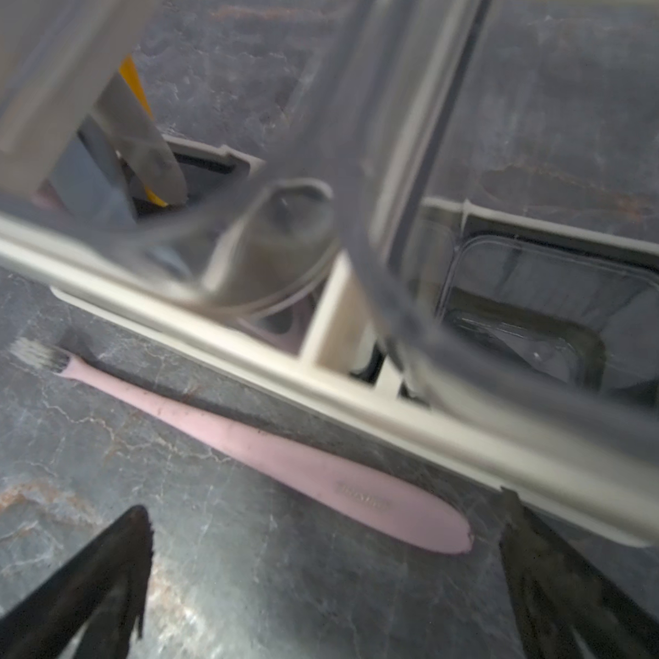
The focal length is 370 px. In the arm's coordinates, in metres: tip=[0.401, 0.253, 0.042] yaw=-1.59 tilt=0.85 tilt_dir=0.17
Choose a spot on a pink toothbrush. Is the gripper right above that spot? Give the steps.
Pink toothbrush: pixel (388, 504)
Spot straight below the gripper: (342, 519)
Error right in the image ≈ 0.015 m
Error up in the image ≈ 0.004 m
Image right, in the arm's axes = (cos(yaw), sin(yaw)) = (cos(-1.59), sin(-1.59)) = (-0.019, -1.000)
Image up, in the arm's axes = (-sin(yaw), cos(yaw)) = (1.000, -0.019)
Move = error right × image right + error up × image up = 0.015 × (-0.019, -1.000) + 0.004 × (1.000, -0.019) = (0.004, -0.015) m
Target = tip + move = (0.401, 0.253) + (0.004, -0.015) = (0.405, 0.238) m
Length of the move = √(0.004² + (-0.015)²) = 0.016 m
Lined up (within 0.02 m)? 0.016 < 0.02, so yes
